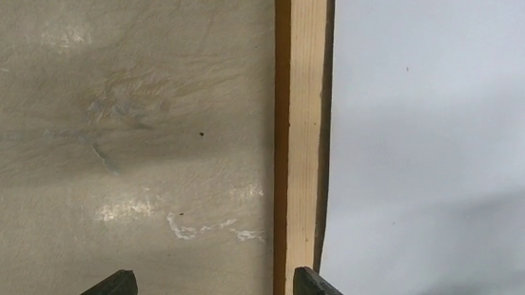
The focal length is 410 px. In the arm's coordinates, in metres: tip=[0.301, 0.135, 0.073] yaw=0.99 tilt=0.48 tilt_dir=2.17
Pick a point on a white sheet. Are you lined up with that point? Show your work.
White sheet: at (480, 226)
Going straight down, the gripper lands at: (195, 210)
Error right in the image ≈ 0.177 m
Error up in the image ≈ -0.025 m
Image right, in the arm's axes = (cos(yaw), sin(yaw)) = (cos(0.99), sin(0.99)) = (0.549, 0.836)
Image up, in the arm's axes = (-sin(yaw), cos(yaw)) = (-0.836, 0.549)
Move = error right × image right + error up × image up = 0.177 × (0.549, 0.836) + (-0.025) × (-0.836, 0.549) = (0.118, 0.134) m
Goal = tip + move = (0.301, 0.135) + (0.118, 0.134) = (0.419, 0.269) m
Distance to move = √(0.118² + 0.134²) = 0.179 m
Lined up (within 0.02 m)? 0.179 ≥ 0.02, so no
